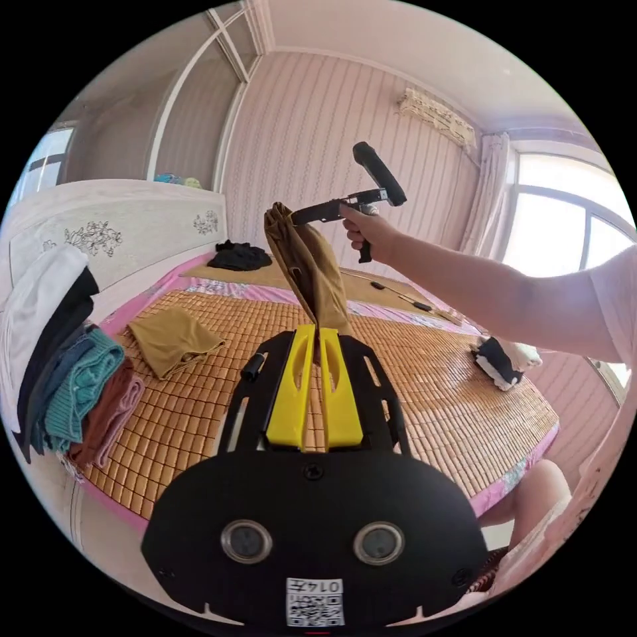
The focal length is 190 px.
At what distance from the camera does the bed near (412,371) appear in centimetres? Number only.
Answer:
64.3
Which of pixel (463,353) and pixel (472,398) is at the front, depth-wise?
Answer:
pixel (472,398)
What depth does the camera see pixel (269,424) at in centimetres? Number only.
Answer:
6.3
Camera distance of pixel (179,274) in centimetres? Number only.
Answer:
104.5
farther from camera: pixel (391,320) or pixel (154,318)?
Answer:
pixel (391,320)
